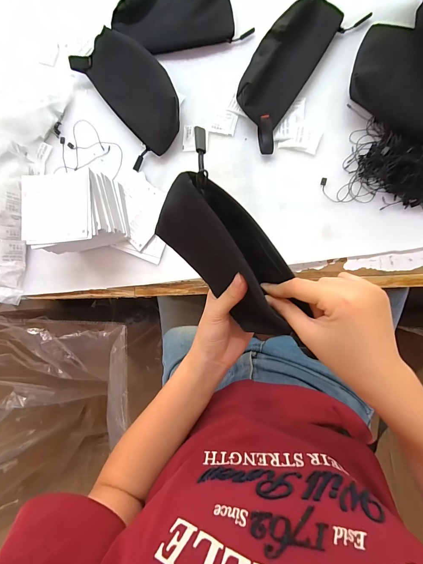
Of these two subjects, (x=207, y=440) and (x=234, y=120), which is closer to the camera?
(x=207, y=440)

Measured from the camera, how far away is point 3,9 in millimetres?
619

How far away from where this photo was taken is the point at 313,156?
1.294 feet

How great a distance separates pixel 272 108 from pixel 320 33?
13.0 cm

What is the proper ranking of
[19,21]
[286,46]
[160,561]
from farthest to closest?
1. [19,21]
2. [286,46]
3. [160,561]

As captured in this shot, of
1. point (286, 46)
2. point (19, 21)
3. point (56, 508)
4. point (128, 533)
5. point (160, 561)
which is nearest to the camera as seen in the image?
point (160, 561)

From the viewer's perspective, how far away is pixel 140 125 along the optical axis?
1.398ft

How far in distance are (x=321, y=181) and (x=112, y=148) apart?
343mm

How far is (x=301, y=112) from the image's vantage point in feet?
1.30

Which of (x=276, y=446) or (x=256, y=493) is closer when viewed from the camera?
(x=256, y=493)

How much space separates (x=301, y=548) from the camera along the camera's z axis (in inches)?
7.30

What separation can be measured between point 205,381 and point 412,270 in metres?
0.32

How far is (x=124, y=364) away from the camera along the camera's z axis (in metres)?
0.61

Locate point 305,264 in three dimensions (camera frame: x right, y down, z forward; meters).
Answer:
(0.140, -0.026, 0.391)

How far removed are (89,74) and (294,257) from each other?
45.0 centimetres

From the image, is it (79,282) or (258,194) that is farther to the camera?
(79,282)

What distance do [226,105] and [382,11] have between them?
25.1 centimetres

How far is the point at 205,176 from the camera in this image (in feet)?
0.67

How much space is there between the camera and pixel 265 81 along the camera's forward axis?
37.8 centimetres

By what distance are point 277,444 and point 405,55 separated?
0.49m

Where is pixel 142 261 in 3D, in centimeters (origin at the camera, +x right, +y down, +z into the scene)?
(-11.0, -3.2, 43.2)

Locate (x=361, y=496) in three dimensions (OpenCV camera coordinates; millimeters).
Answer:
(124, 177, 215)

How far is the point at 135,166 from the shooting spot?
0.44 metres
